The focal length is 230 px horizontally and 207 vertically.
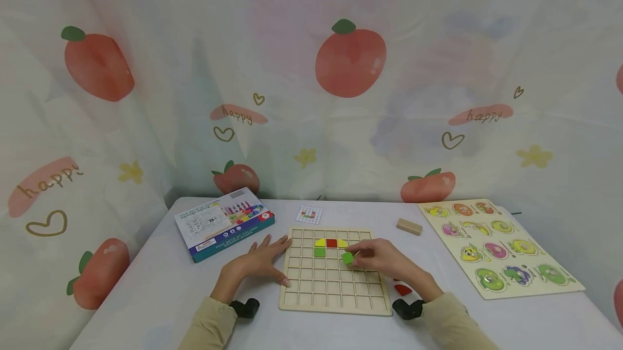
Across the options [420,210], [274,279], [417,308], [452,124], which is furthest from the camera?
[420,210]

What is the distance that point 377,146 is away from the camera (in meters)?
0.632

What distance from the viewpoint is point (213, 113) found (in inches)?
23.49

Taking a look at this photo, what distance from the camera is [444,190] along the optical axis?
28.16 inches

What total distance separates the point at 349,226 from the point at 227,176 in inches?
15.43

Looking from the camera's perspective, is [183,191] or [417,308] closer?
[417,308]

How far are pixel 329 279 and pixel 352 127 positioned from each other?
406 mm

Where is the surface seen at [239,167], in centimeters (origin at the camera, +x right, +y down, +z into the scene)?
(-18.3, -2.7, 71.1)

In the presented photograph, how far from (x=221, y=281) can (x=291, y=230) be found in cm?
24.5

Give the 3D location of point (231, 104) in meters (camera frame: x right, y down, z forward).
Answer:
(-0.167, -0.190, 0.567)

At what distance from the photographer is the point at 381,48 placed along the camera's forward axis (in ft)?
1.591

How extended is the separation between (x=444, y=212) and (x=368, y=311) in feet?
1.296

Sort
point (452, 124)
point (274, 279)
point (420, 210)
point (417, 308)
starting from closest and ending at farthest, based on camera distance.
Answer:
1. point (417, 308)
2. point (274, 279)
3. point (452, 124)
4. point (420, 210)

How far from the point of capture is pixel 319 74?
50.4 centimetres

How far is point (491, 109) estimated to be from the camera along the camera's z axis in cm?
54.6

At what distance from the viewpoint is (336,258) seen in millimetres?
560

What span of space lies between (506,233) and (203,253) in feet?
2.517

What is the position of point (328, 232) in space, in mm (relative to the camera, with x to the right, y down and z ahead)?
(75, 168, 626)

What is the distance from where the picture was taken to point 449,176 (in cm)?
67.9

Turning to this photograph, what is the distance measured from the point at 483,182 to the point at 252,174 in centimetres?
67.7

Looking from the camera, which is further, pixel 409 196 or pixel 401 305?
pixel 409 196

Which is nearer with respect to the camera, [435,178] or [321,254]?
[321,254]

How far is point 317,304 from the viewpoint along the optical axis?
1.568ft
